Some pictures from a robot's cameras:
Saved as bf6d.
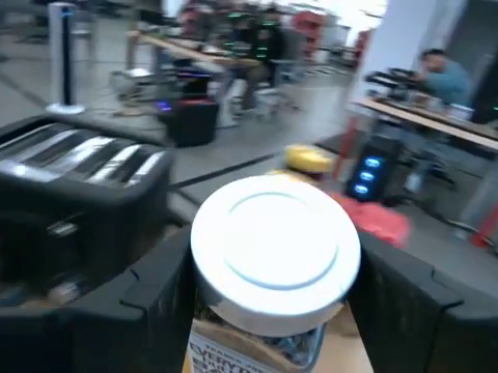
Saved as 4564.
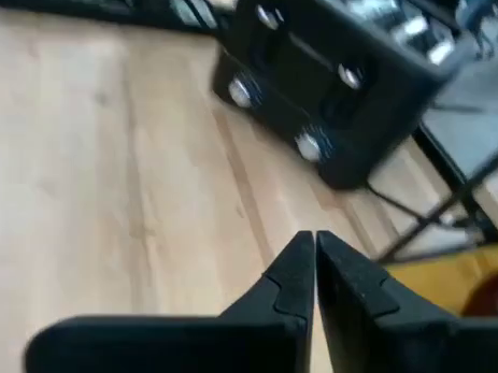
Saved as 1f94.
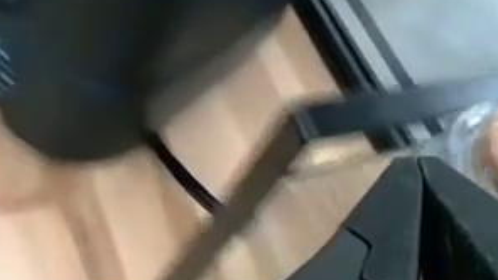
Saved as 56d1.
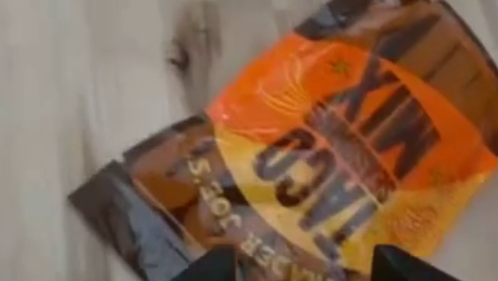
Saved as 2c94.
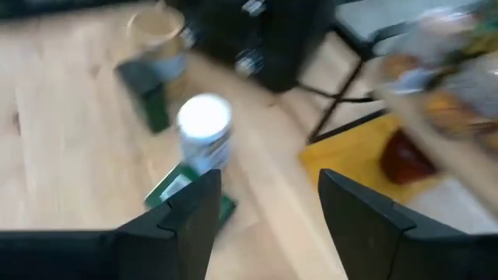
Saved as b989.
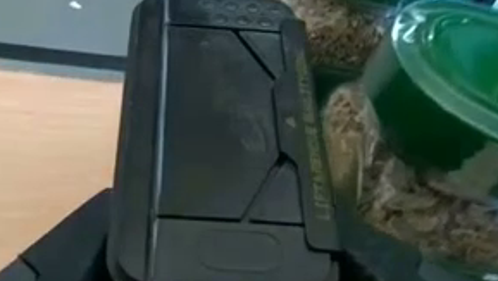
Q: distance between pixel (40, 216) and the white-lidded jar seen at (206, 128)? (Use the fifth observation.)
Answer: 0.212 meters.
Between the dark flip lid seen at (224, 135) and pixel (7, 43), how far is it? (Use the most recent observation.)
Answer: 1.644 meters.
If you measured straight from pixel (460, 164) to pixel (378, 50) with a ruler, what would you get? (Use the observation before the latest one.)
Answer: 0.114 meters.
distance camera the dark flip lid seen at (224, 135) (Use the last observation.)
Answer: 0.087 meters.
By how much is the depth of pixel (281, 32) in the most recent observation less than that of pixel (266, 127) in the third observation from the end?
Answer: 0.032 meters.
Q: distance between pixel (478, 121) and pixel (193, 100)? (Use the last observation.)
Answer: 0.051 meters.
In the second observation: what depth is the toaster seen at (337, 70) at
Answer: 0.329 meters.
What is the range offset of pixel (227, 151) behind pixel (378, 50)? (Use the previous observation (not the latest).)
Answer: 0.051 meters.
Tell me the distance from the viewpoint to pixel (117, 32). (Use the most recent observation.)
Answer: 1.743 meters.
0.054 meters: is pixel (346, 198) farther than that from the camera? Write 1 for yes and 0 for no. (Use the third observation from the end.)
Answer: 1
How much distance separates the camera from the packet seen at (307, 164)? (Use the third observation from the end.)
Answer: 0.130 meters.
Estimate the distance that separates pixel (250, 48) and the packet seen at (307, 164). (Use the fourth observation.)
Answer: 0.046 meters.
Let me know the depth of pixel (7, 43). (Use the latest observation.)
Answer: 1.545 meters.
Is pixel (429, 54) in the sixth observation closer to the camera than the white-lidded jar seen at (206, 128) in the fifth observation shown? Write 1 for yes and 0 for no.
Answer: 1
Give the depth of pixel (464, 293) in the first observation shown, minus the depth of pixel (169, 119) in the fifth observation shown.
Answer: -0.268 meters.
